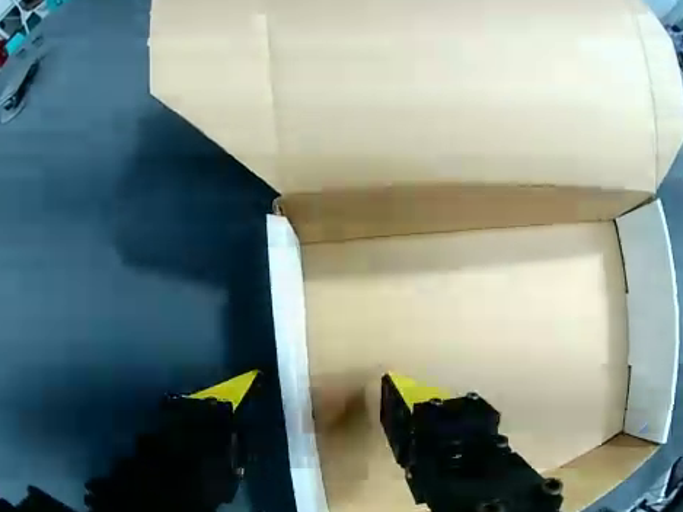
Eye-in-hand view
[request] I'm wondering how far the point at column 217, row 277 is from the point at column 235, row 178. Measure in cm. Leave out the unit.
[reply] 4.6
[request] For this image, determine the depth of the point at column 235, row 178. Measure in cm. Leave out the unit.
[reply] 13.1
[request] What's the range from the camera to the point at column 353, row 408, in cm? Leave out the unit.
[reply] 12.1
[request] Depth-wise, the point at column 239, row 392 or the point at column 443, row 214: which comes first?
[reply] point at column 239, row 392
